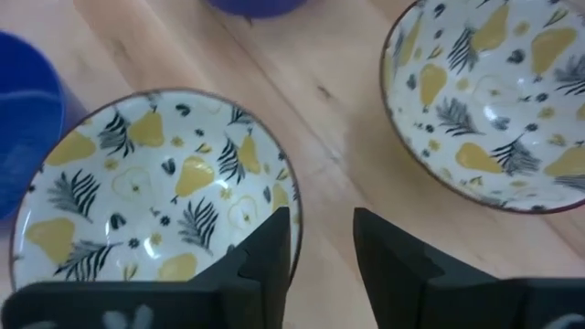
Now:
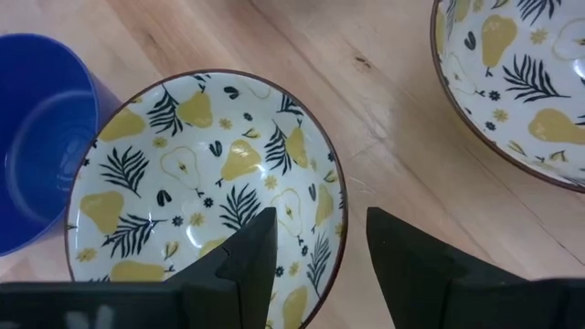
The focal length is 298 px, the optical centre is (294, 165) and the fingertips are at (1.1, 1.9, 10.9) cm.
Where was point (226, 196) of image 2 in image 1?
[183, 212]
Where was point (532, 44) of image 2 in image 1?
[458, 90]
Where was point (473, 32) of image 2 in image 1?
[414, 75]
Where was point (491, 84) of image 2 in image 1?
[427, 119]
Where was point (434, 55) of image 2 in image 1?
[382, 89]
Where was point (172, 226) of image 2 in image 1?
[128, 248]
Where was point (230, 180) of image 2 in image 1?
[186, 196]
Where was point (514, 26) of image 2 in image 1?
[444, 74]
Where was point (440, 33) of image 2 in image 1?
[387, 72]
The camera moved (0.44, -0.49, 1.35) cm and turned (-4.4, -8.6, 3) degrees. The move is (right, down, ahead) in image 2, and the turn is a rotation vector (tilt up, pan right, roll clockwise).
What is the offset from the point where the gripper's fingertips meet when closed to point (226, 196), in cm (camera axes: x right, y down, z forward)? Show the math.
In image 1: (183, 212)
Lens distortion: small
Without the rotation = (183, 212) rotated by (4.4, 8.6, -3) degrees = (234, 192)
Disparity in x = 234 - 226 = 8 px, too small to triangulate
Depth: about 16.0 cm
Right of the camera = (x - centre x) * depth / focal length = (226 - 294) * 16.0 / 298 = -3.7 cm
Down from the camera = (y - centre y) * depth / focal length = (196 - 165) * 16.0 / 298 = 1.7 cm
From the fingertips = (right, down, depth) - fingertips = (-3.7, 1.7, 16.0) - (1.1, 1.9, 10.9) = (-4.8, -0.2, 5.1) cm
If I closed now, would that point be between the fingertips? no
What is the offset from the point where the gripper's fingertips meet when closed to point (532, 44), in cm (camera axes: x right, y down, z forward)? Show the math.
In image 1: (458, 90)
Lens distortion: small, but there's too little parallax to triangulate reliably
Depth: about 14.9 cm
Right of the camera: about 12.1 cm
Down from the camera: about -6.2 cm
From the fingertips = (right, down, depth) - fingertips = (12.1, -6.2, 14.9) - (1.1, 1.9, 10.9) = (11.0, -8.1, 4.0) cm
If I closed now, would that point be between the fingertips? no
